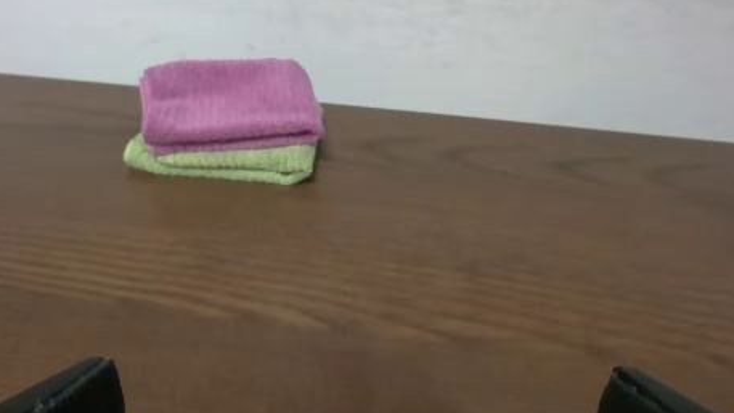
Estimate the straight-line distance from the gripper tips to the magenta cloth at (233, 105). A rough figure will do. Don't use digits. Forty-one centimetres
